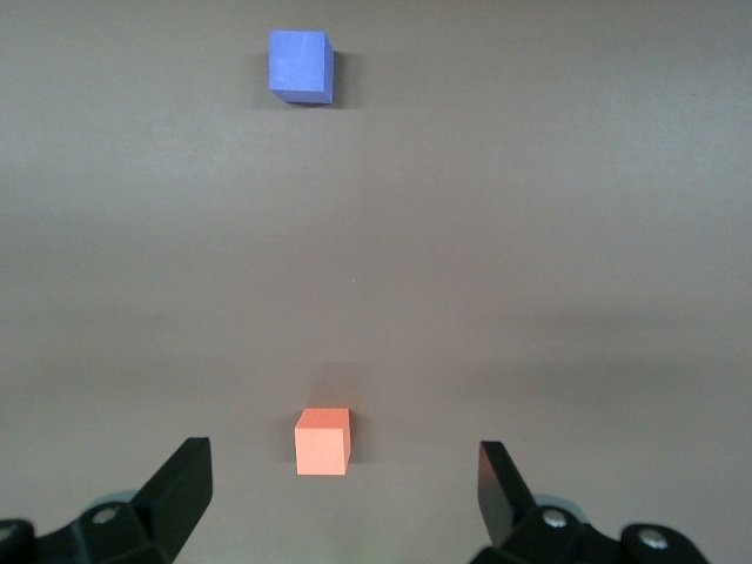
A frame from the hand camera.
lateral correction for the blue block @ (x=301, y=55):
left
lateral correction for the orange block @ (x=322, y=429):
left
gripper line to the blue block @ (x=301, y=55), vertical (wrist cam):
up: 26.3 cm
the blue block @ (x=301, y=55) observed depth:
48.0 cm
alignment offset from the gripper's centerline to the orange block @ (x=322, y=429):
left: 5.5 cm / down: 16.4 cm
